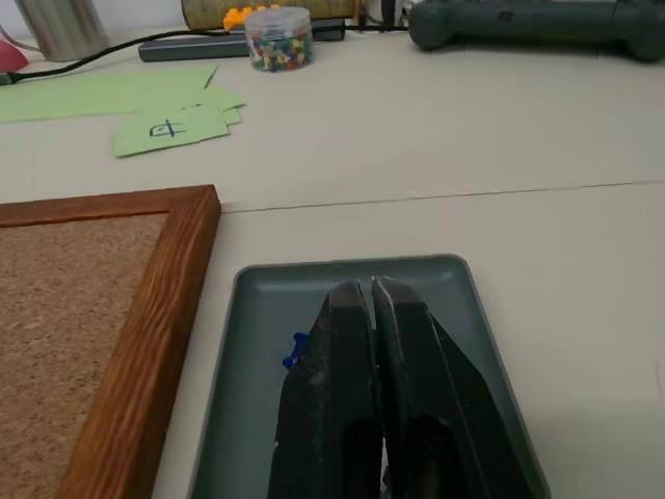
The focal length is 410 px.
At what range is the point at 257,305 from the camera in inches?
6.32

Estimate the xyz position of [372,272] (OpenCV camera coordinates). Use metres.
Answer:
(0.018, 0.009, 0.169)

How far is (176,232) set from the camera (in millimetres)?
179

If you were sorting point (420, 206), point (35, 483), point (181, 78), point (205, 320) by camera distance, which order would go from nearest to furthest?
point (35, 483), point (205, 320), point (420, 206), point (181, 78)

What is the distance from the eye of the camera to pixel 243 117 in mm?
305

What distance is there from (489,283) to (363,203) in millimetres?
78

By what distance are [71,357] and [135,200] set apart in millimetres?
89

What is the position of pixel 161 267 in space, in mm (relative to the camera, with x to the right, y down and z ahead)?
(-67, 7, 163)

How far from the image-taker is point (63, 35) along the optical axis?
42.9 centimetres

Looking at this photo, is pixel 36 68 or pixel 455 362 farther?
pixel 36 68

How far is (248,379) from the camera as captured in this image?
0.454 feet

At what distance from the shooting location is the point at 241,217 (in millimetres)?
213

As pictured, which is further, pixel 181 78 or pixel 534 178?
pixel 181 78

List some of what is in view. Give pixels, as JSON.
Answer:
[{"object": "blue pushpin", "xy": [295, 348]}]

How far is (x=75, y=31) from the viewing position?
0.431 m

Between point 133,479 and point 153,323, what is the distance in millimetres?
50

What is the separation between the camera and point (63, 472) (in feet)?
0.362

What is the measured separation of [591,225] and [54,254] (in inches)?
9.79
